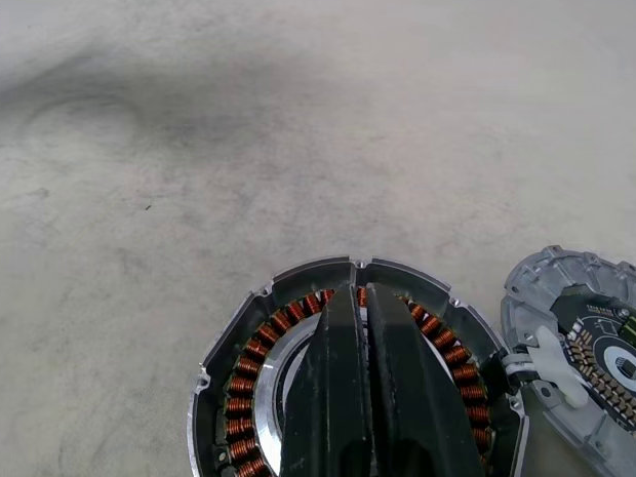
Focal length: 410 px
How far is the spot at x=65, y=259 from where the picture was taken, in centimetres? 16.8 cm
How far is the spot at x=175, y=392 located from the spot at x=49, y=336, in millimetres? 55 mm
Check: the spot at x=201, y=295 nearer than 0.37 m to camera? yep
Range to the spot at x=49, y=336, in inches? 5.7 in
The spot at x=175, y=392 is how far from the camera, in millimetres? 130 mm
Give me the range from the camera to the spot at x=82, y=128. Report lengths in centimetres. 22.7 cm
